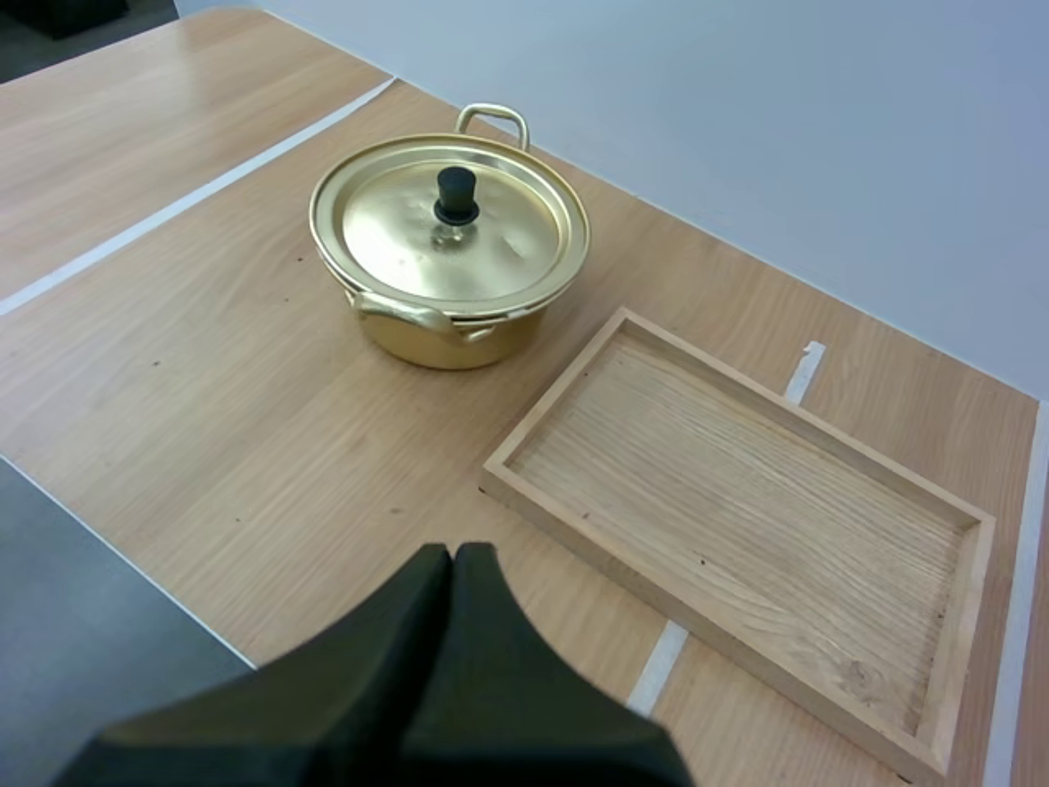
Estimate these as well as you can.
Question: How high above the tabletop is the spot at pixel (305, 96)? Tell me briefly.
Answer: The spot at pixel (305, 96) is 0.0 centimeters above the tabletop.

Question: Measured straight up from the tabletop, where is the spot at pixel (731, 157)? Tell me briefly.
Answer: The spot at pixel (731, 157) is 6.8 centimeters above the tabletop.

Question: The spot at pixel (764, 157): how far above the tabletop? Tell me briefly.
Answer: The spot at pixel (764, 157) is 7.8 centimeters above the tabletop.

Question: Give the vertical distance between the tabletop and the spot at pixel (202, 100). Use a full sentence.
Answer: Relative to the tabletop, the height of the spot at pixel (202, 100) is 0.0 centimeters.

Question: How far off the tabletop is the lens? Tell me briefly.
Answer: The camera is 32.8 centimeters above the tabletop.

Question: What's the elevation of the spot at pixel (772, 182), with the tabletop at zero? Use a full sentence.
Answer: Measured up from the tabletop, the spot at pixel (772, 182) is at 6.4 centimeters.

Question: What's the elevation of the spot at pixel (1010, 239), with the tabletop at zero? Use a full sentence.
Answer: Measured up from the tabletop, the spot at pixel (1010, 239) is at 9.8 centimeters.

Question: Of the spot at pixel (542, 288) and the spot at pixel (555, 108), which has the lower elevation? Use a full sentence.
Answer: Of the spot at pixel (542, 288) and the spot at pixel (555, 108), the spot at pixel (555, 108) is lower.

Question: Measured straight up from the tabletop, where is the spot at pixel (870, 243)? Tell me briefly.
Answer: The spot at pixel (870, 243) is 5.4 centimeters above the tabletop.

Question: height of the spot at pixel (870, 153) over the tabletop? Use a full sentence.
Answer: Measured up from the tabletop, the spot at pixel (870, 153) is at 11.2 centimeters.

